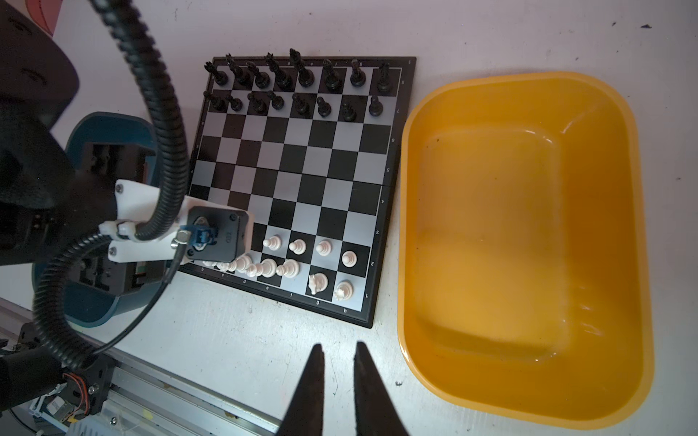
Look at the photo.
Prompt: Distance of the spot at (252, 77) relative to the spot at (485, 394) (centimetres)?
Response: 40.9 centimetres

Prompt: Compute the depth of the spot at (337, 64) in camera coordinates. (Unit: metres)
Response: 0.300 metres

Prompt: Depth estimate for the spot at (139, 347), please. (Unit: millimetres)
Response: 347 millimetres

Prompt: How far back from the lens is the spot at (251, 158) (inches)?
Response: 12.4 inches

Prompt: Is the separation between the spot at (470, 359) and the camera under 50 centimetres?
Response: Yes

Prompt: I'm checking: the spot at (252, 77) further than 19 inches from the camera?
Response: No

